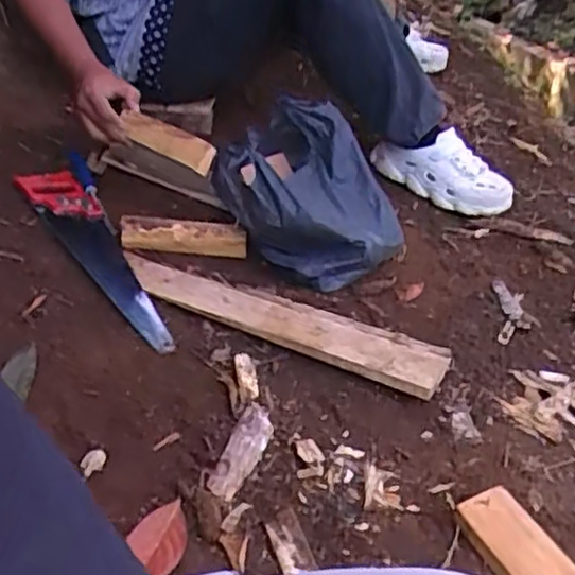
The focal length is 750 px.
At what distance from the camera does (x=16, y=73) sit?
1437 mm

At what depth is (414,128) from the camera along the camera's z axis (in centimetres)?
142.6

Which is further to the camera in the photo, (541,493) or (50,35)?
(50,35)

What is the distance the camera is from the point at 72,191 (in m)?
1.239

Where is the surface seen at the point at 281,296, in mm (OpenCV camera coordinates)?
(-8, 13, 1069)

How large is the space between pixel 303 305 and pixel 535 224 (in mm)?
506

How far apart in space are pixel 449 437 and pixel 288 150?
0.571m

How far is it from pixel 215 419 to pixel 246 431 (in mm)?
41

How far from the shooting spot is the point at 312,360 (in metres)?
0.944

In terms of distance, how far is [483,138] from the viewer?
164.8cm

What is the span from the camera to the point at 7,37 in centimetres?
146.6

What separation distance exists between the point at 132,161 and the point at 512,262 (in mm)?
674

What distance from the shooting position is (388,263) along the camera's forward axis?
1.118m

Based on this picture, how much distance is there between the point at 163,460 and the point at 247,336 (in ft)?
0.745

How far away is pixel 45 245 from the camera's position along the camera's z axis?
114.9 centimetres

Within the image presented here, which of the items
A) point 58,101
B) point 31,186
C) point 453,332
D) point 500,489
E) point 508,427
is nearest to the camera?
point 500,489

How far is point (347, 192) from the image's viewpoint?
114.5 centimetres

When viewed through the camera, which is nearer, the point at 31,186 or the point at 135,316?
the point at 135,316

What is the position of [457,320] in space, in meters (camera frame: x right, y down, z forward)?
(0.236, 0.046, 1.037)

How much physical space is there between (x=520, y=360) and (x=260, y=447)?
36.7 centimetres

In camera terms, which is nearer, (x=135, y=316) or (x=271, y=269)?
(x=135, y=316)

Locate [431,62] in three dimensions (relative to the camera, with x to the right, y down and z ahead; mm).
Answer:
(359, -562, 1882)

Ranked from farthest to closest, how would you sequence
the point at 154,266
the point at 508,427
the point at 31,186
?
the point at 31,186
the point at 154,266
the point at 508,427
